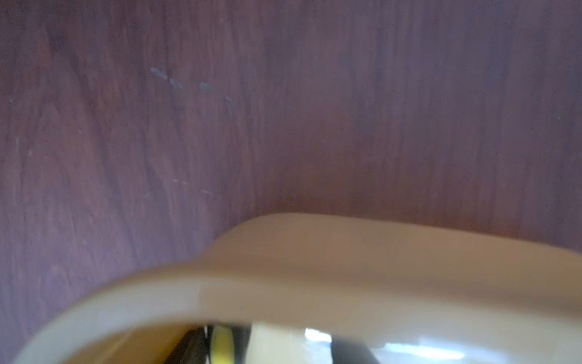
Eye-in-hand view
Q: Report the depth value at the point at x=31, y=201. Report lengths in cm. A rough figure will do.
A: ~11 cm
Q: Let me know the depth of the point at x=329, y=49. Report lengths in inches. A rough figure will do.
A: ~3 in
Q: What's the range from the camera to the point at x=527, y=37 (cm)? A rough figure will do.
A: ~8 cm
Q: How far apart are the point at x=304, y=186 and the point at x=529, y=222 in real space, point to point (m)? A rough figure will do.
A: ~0.07 m
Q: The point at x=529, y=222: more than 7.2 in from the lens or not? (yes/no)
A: no
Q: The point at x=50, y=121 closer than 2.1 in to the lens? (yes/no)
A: no
